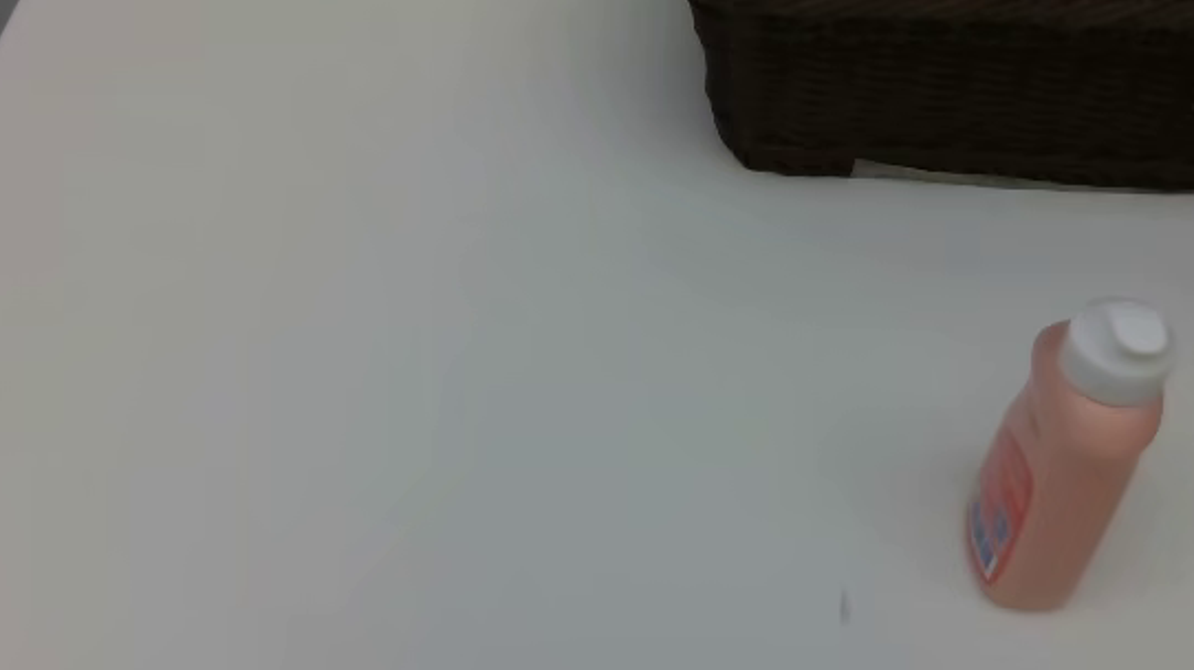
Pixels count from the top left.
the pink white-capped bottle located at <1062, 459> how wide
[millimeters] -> Something like 39 millimeters.
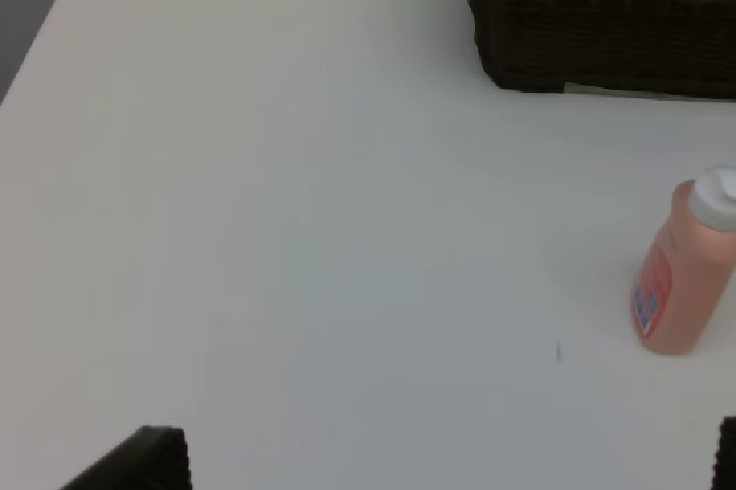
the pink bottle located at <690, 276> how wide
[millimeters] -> Something like 38 millimeters.
